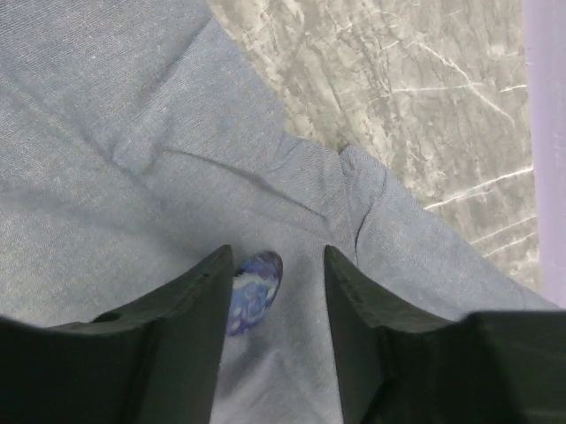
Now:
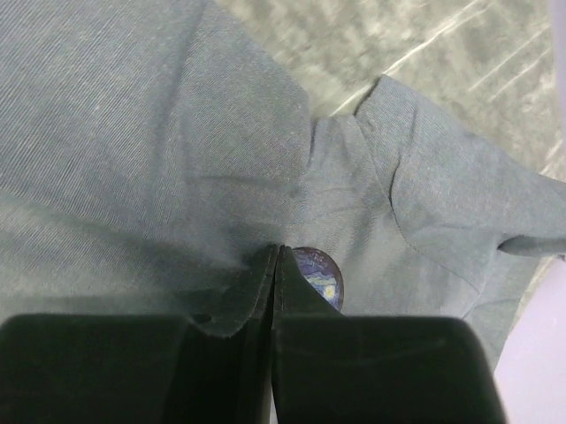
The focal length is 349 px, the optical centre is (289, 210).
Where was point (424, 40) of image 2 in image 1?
[441, 200]
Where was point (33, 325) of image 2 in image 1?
on the gripper
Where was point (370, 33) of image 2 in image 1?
[406, 186]
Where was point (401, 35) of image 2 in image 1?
[427, 193]
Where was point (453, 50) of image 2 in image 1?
[461, 213]
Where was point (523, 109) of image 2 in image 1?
[511, 272]
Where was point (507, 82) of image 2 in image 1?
[499, 247]
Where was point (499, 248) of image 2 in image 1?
hidden
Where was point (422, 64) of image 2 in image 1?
[437, 215]
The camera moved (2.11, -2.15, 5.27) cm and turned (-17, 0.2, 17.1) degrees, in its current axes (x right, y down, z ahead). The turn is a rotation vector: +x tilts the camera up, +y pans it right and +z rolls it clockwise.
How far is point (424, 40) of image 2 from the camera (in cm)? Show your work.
In image 1: (441, 200)
Lens distortion: small
Without the rotation = (441, 200) rotated by (17, -0.2, -17.1) degrees = (424, 45)
Shift in y = 45 - 40 = 5 px, too small to triangulate
Depth by eye ≈ 16.6 cm
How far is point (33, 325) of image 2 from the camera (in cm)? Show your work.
In image 1: it moves with the camera, so can't triangulate
Depth by eye ≈ 3.3 cm
